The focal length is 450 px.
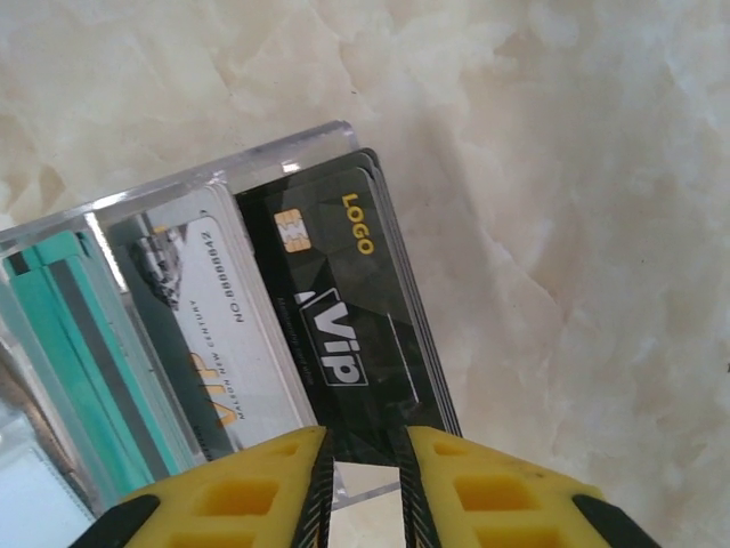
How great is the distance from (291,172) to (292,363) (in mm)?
50

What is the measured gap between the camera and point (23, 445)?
151 millimetres

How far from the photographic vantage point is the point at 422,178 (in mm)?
181

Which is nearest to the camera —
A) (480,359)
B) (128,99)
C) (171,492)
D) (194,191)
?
(171,492)

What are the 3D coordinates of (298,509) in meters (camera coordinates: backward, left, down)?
(-0.064, 0.010, 0.033)

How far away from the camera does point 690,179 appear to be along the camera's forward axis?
21.5 cm

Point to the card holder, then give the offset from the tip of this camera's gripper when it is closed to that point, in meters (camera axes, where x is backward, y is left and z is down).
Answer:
[111,254], offset (-0.022, 0.066, -0.042)

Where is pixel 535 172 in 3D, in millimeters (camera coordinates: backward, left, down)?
(-194, -74, -46)

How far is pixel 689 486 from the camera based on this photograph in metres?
0.25

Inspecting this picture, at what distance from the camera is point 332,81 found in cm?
16.7

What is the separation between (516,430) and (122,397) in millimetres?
169

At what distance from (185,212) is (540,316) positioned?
16.0 centimetres

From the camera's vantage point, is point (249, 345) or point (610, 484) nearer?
point (249, 345)

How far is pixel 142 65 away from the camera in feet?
0.49

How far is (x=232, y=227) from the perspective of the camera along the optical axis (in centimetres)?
10.9

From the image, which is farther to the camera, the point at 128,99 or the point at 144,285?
the point at 128,99

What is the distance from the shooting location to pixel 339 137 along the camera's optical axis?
0.560 feet

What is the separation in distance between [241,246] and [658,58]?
20.8cm
